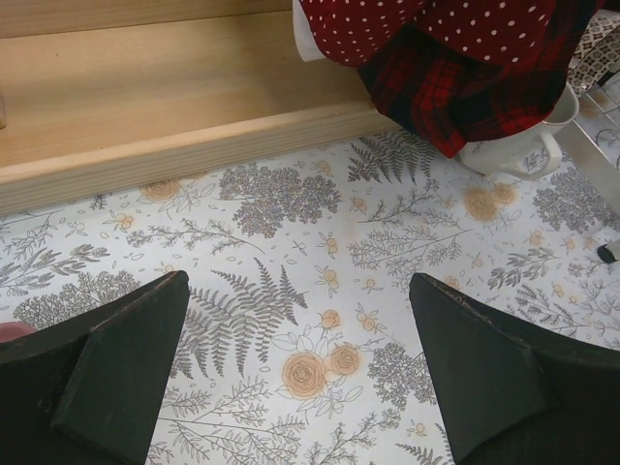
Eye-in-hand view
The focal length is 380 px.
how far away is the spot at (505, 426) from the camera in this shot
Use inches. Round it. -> approximately 3 inches
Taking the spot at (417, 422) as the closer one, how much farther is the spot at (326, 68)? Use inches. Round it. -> approximately 6 inches
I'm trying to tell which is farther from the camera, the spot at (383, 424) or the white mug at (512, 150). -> the white mug at (512, 150)
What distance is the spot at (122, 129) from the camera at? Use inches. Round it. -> approximately 16 inches
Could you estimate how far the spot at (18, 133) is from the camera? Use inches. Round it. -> approximately 15 inches
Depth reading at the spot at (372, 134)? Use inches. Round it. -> approximately 18 inches
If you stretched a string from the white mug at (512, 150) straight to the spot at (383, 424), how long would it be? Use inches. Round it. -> approximately 12 inches
